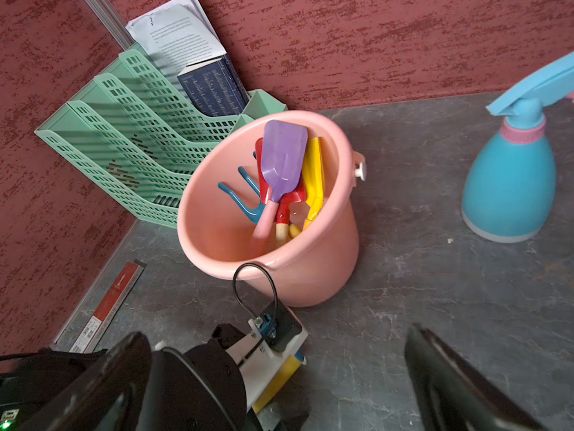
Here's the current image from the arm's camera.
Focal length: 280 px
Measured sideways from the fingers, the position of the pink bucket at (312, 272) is forty millimetres right.
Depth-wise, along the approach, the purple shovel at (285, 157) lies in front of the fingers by two hundred ninety-one millimetres.
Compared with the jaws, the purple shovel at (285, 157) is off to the right.
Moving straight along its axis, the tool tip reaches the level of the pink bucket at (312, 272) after one hundred seventy-one millimetres.
